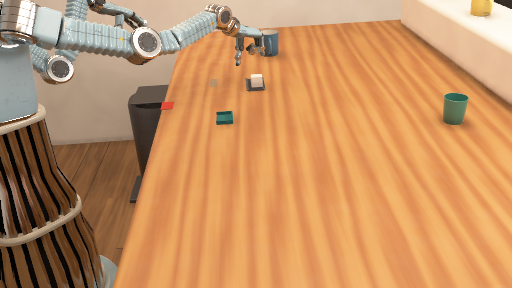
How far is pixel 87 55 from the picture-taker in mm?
3020

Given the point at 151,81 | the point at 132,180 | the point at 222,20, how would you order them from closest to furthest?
the point at 222,20, the point at 132,180, the point at 151,81

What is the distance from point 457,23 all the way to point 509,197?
916 millimetres

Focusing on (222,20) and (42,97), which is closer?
(222,20)

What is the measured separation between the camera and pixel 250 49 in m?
1.692

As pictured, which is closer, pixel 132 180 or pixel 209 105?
pixel 209 105

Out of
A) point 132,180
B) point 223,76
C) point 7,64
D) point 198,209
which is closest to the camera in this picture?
point 198,209

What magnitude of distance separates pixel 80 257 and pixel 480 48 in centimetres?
148.9

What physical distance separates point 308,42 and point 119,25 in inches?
33.42

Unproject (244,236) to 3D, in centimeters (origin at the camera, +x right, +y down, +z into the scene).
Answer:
(-2.3, 18.8, 98.5)

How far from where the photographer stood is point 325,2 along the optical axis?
2.955m

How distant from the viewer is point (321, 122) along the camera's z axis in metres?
1.440

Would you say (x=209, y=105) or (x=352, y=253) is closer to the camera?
(x=352, y=253)

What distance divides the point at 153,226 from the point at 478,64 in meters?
1.221

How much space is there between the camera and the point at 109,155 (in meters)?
3.123

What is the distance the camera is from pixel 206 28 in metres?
1.488

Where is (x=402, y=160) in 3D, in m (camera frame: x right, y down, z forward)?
(0.369, 0.042, 1.221)

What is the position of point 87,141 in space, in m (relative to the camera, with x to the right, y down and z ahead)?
(-1.144, -0.017, 3.293)

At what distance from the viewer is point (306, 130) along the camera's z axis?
4.585 ft

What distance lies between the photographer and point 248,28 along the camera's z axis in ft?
5.374

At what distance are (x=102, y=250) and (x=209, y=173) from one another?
1.308 meters

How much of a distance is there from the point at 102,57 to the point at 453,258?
2622 millimetres

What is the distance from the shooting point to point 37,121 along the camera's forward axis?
1402 mm
